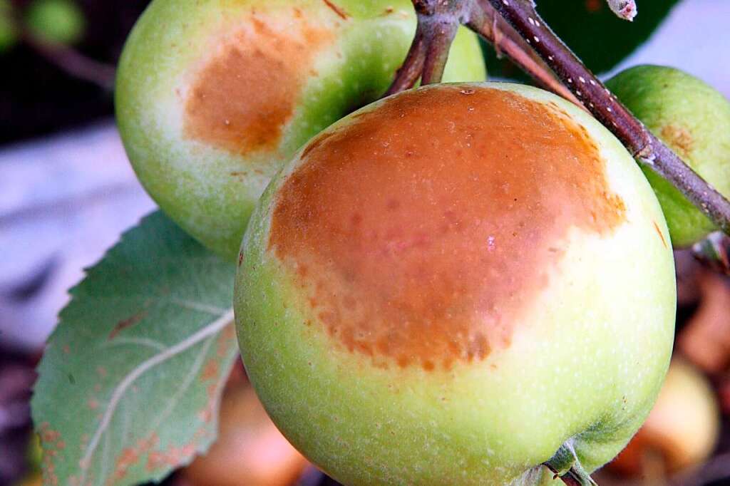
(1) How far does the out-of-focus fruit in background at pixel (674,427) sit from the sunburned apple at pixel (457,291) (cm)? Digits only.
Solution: 28.7
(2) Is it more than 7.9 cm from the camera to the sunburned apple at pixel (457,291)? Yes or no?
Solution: Yes.
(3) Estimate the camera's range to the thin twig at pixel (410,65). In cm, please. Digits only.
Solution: 20.4
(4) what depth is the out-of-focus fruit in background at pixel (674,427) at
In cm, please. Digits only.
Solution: 43.1
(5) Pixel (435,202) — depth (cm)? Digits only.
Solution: 17.3
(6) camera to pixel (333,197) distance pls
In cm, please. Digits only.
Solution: 17.7
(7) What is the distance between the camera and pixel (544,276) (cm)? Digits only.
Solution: 17.0
